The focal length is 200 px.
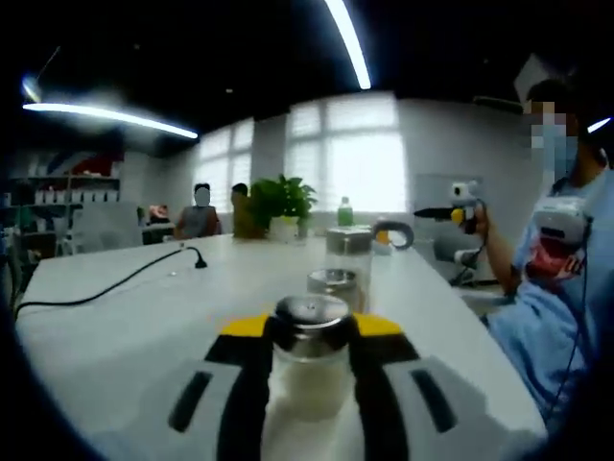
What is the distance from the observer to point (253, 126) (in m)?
3.117

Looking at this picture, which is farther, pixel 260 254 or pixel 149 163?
pixel 149 163

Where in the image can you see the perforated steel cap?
(311, 355)

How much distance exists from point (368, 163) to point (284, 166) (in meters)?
1.258

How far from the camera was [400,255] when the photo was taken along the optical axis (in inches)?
26.32

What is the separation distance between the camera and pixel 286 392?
0.121 metres

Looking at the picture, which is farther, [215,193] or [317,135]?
[215,193]

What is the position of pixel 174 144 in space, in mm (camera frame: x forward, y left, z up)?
(4074, 3716, 2232)

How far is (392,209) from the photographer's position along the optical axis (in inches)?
95.20

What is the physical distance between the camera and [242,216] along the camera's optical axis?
44.53 inches

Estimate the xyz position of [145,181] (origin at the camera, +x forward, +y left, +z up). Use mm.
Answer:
(3683, 4282, 1174)

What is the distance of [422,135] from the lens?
219.1 centimetres

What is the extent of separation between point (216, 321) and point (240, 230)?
1009 mm

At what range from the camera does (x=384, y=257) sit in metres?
0.655

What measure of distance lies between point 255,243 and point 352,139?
218.4cm

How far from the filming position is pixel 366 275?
232 millimetres

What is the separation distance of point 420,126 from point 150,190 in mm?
5929

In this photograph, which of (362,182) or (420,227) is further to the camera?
(362,182)
